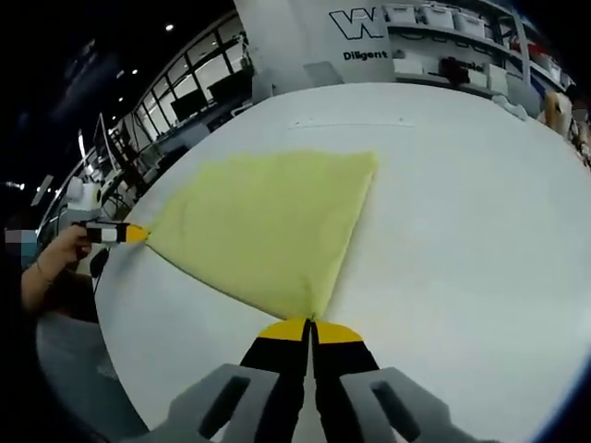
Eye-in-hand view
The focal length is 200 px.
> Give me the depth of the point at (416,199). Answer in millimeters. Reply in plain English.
Looking through the camera, the point at (416,199) is about 170 mm away.
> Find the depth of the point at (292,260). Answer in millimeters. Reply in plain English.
The distance from the camera to the point at (292,260) is 153 mm.
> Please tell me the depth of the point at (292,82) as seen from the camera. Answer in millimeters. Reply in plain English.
The point at (292,82) is at a depth of 1921 mm.
